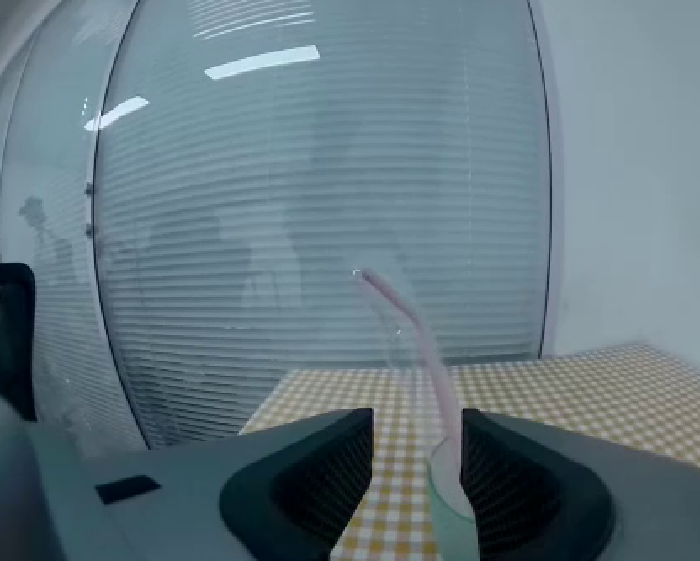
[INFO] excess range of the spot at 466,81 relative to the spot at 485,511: 31.0 centimetres
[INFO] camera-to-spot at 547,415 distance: 24.7 centimetres
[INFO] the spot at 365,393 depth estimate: 38.3 centimetres
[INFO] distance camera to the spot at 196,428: 60.0 centimetres
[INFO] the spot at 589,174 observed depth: 33.9 centimetres
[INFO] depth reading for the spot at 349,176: 44.6 centimetres
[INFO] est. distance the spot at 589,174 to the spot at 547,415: 46.1 centimetres
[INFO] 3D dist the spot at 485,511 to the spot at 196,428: 76.9 centimetres
